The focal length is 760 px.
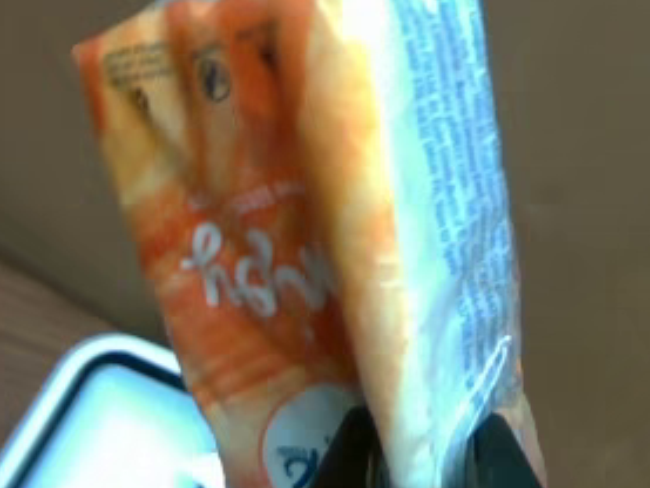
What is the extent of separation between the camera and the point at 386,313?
7.8 centimetres

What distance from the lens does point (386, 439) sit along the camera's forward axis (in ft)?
0.267

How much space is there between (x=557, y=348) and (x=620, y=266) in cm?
5.9

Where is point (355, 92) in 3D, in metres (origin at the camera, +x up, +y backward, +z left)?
(0.014, -0.072, -0.003)

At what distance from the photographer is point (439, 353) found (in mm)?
83

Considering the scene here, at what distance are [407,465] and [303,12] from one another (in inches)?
1.85

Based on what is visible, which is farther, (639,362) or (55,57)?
(55,57)

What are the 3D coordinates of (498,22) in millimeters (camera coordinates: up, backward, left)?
(75, -246, -58)

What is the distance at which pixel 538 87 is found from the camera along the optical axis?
0.835 ft

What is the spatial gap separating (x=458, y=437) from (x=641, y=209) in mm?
209

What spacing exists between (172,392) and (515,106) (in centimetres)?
18.9

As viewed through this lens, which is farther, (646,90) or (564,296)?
(564,296)

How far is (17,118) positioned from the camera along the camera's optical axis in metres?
0.405

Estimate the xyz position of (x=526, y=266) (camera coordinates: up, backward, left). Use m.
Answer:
(-0.009, -0.307, -0.083)

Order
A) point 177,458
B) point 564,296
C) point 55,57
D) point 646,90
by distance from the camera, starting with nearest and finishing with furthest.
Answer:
point 646,90
point 564,296
point 177,458
point 55,57

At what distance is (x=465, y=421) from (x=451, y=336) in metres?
0.010

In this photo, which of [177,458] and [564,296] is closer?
[564,296]

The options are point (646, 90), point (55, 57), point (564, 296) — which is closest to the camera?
point (646, 90)

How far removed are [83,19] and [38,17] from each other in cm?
2.6

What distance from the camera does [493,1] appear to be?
0.242 m

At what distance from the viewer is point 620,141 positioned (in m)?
0.252

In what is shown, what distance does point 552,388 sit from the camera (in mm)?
346

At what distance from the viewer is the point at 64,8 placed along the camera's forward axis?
0.341 m
